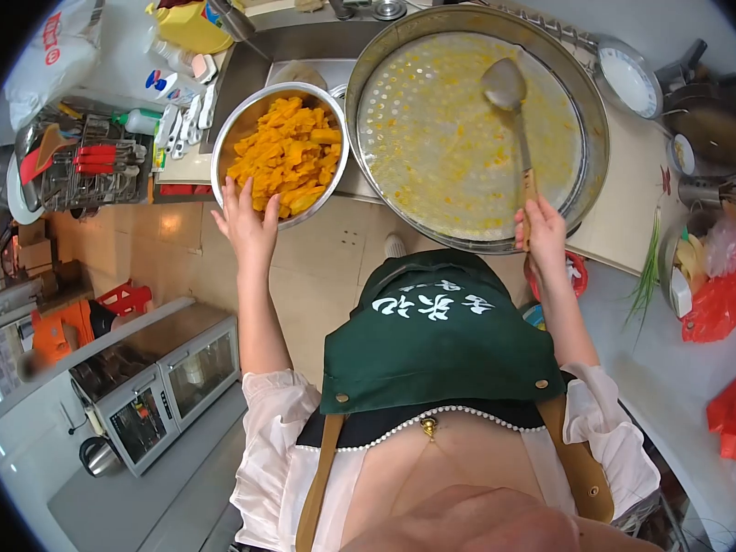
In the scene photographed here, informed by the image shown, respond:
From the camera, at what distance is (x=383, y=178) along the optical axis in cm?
53.6

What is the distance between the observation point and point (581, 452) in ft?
0.469

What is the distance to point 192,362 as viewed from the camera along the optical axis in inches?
52.14

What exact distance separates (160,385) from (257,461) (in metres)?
1.196

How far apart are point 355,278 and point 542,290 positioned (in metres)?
1.144

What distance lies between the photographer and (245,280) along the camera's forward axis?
381 millimetres

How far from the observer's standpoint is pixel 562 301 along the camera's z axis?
30.9 cm

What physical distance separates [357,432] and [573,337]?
1.007 feet

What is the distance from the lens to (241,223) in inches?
14.39

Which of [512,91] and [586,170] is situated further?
[586,170]

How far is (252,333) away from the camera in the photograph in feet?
1.266

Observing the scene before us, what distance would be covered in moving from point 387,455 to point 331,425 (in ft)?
0.185

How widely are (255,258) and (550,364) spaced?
380 mm

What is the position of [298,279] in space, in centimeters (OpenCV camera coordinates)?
(-37.3, 1.5, 148.4)

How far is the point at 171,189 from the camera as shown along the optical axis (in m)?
1.221

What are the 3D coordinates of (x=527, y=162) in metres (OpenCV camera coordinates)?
(0.245, -0.181, 0.364)

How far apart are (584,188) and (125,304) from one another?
287.1cm

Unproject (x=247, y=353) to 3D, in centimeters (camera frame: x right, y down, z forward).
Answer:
(-18.3, 11.5, 38.7)

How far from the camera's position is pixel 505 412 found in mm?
188
